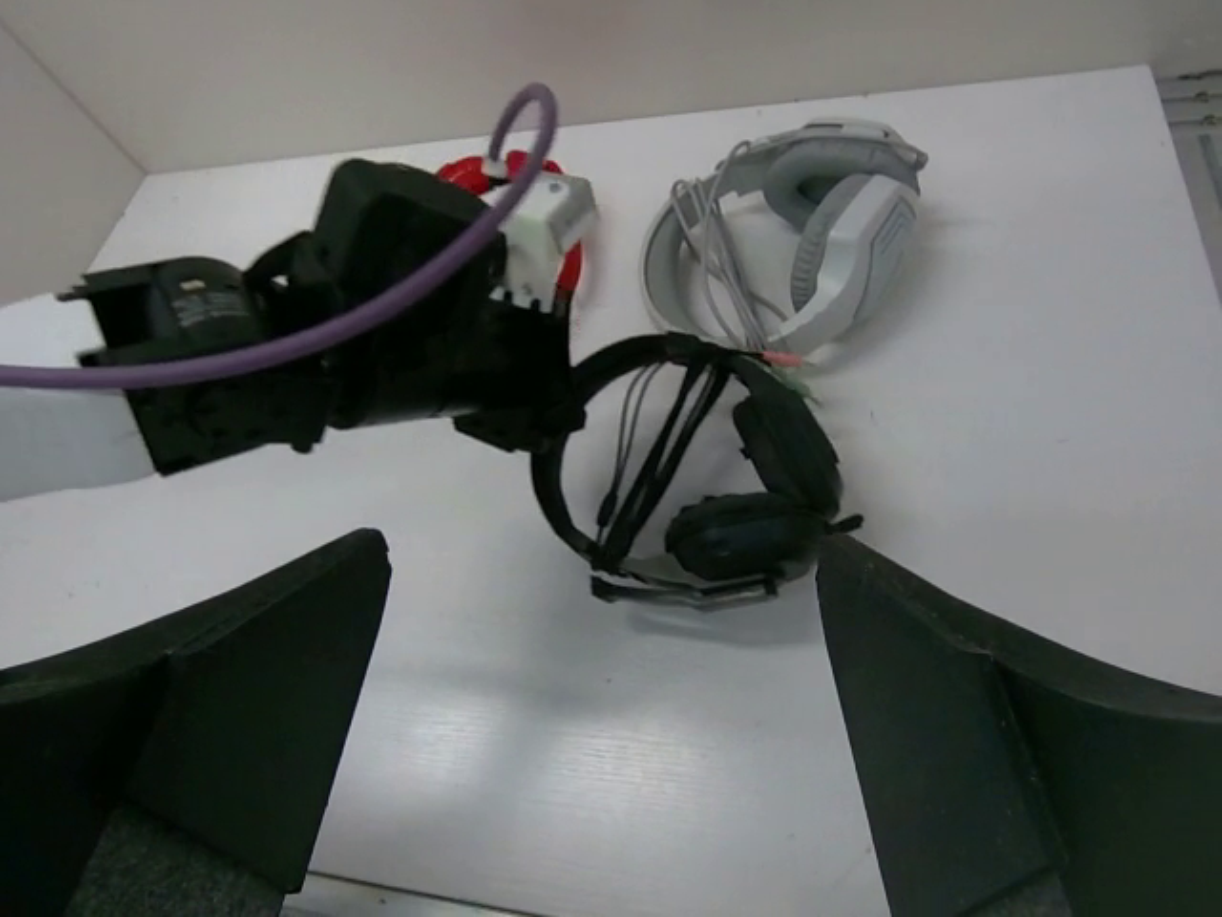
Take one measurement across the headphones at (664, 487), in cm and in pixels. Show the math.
Actual size ≈ 16.3 cm
Opposite edges: (571, 547), (803, 398)
Size in pixels = √((803 − 571)² + (547 − 398)²) = 276 px
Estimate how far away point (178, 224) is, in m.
0.857
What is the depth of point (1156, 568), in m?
0.443
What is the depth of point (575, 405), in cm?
49.1
